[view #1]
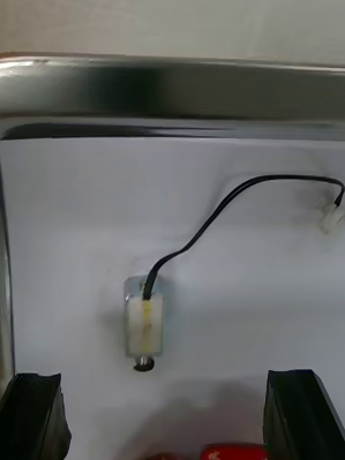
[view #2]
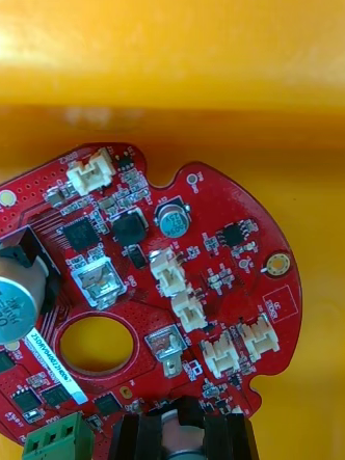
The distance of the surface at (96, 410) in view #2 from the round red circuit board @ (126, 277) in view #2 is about four centimetres.
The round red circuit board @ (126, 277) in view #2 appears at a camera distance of eleven centimetres.
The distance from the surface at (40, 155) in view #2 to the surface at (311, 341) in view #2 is nine centimetres.
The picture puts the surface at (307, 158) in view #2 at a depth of eleven centimetres.
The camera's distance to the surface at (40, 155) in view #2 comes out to ten centimetres.
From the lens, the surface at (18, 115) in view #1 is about nine centimetres away.
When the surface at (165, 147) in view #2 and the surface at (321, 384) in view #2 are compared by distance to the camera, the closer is the surface at (165, 147) in view #2.
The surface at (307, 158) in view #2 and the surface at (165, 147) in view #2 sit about four centimetres from each other.
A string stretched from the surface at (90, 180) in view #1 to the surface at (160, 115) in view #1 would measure four centimetres.
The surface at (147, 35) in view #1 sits eleven centimetres from the camera.
